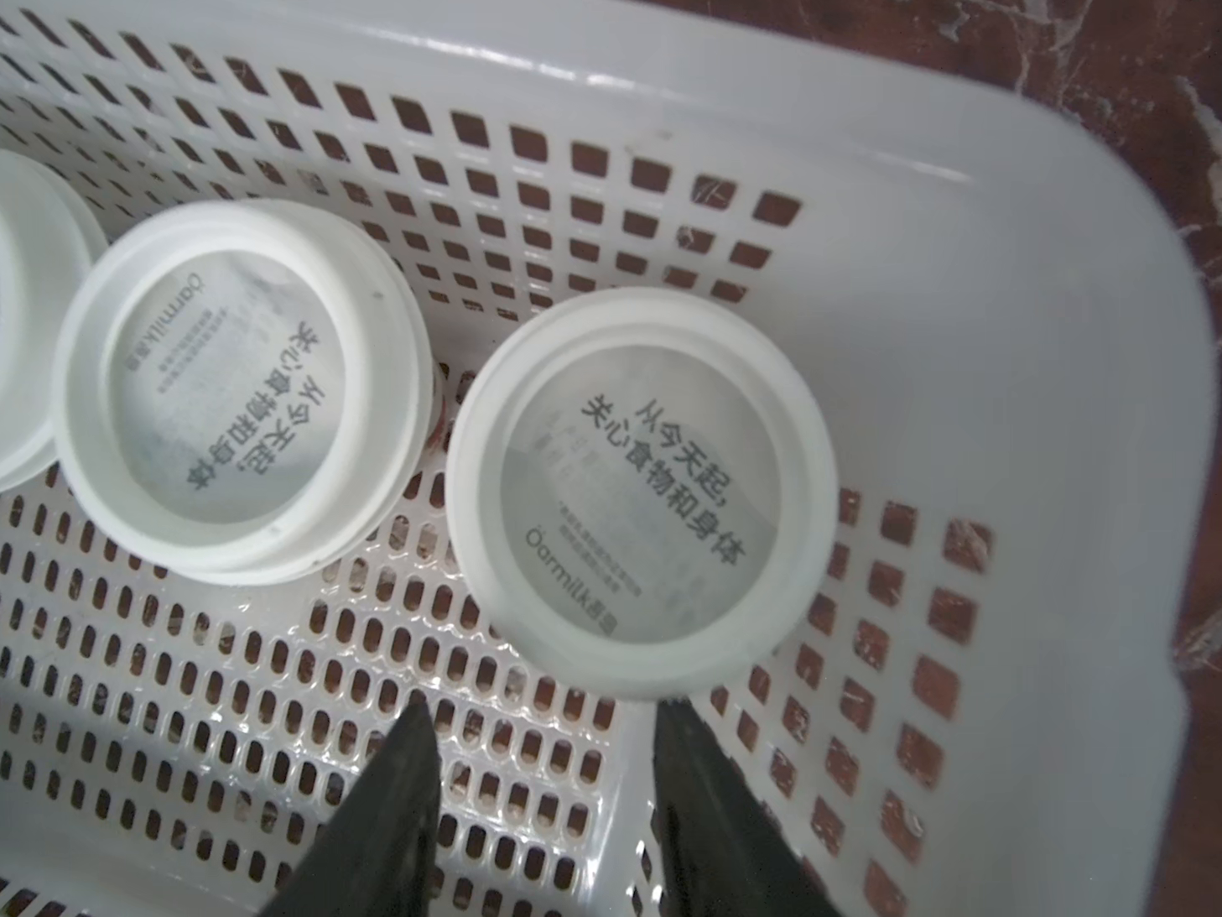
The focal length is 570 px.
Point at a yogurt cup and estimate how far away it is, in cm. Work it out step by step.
Position in the image: (642, 478)
Edges: (446, 493), (837, 493)
Size in pixels = 837 − 446 = 391 px
Physical size ≈ 6.7 cm
Distance = focal length × physical size ÷ size in pixels = 570 × 6.7 ÷ 391 = 9.8 cm
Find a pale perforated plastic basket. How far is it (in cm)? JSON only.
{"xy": [49, 734], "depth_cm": 19.3}
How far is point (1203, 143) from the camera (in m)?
0.166
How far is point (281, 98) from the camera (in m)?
0.095
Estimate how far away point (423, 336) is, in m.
0.111
